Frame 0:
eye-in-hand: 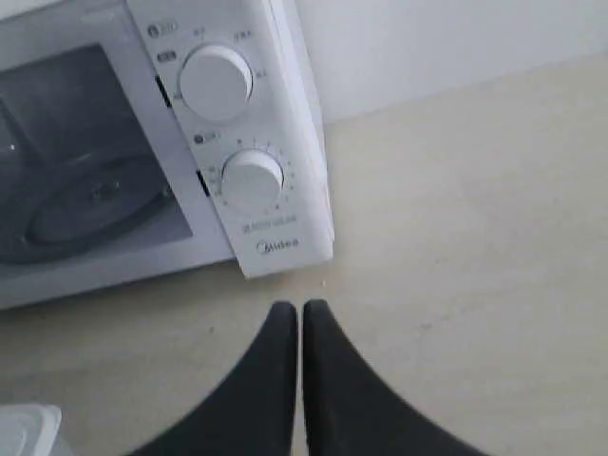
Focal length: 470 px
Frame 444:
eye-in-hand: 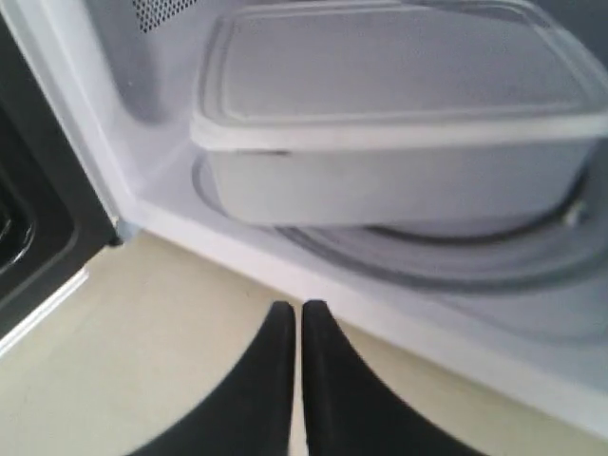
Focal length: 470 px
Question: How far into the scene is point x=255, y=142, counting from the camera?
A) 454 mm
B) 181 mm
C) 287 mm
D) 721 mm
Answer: B) 181 mm

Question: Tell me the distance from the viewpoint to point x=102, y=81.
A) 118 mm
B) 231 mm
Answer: B) 231 mm

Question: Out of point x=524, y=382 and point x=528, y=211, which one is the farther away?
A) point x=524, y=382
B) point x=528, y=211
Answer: B) point x=528, y=211

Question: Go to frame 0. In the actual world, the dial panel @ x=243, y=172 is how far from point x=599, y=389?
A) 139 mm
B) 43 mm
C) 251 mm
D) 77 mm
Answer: C) 251 mm

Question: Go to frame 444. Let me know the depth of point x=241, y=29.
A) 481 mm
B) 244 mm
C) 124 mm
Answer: B) 244 mm

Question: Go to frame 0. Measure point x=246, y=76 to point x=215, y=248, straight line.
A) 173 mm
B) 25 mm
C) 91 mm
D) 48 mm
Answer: A) 173 mm

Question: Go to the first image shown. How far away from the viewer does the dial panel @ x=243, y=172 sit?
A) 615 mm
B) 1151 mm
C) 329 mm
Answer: C) 329 mm

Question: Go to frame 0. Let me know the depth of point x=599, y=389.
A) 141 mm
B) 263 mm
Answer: B) 263 mm

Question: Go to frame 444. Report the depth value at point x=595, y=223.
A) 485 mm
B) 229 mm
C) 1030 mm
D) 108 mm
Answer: B) 229 mm

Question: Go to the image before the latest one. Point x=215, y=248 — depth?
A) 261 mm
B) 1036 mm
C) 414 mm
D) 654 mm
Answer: C) 414 mm

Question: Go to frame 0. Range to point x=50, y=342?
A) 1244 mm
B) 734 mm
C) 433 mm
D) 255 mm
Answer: C) 433 mm

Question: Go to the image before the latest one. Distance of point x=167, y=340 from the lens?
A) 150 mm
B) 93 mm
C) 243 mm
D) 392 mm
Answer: D) 392 mm

